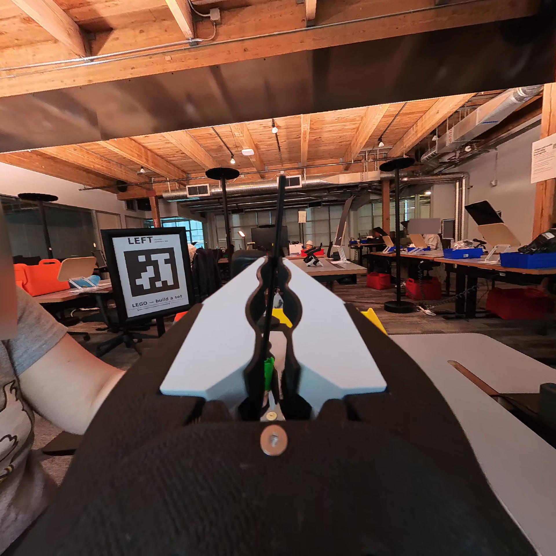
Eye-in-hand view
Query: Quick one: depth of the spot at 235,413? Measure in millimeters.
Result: 75 mm
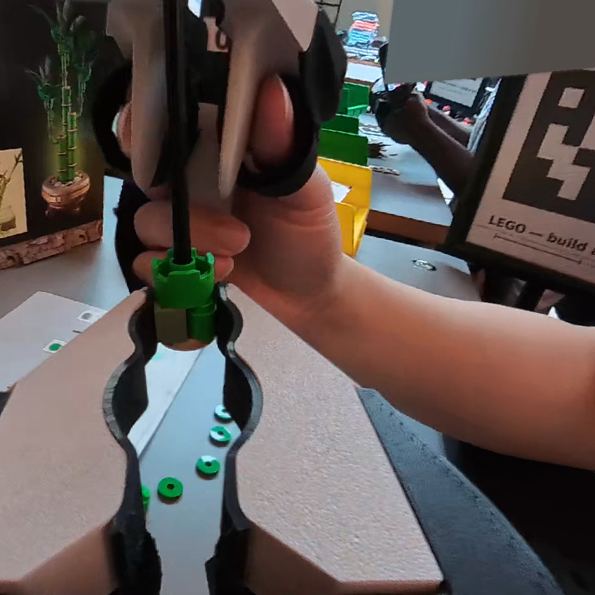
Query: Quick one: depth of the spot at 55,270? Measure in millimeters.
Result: 507 mm
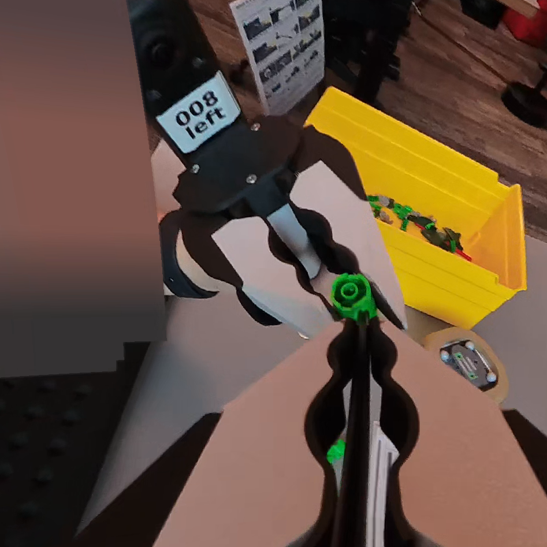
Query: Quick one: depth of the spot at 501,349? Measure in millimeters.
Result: 537 mm
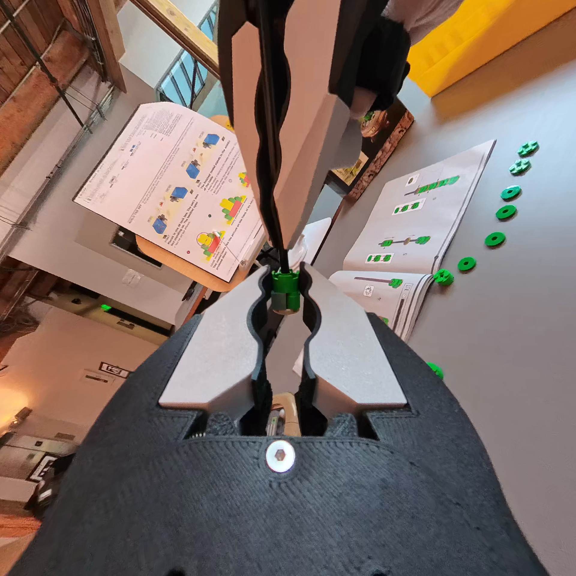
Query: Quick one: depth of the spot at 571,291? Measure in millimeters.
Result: 179 mm
